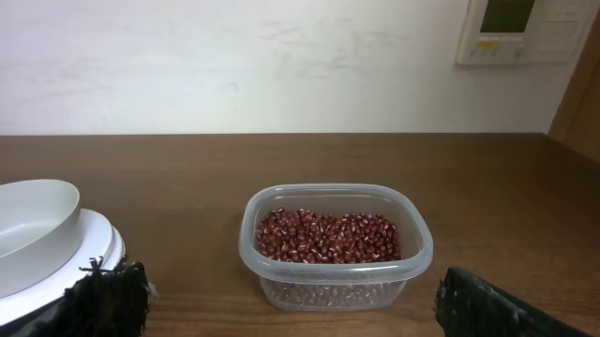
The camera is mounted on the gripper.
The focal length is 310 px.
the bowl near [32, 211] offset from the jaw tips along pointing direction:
0.18m.
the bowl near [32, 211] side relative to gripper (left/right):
Left.
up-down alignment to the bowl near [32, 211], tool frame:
0.09m down.
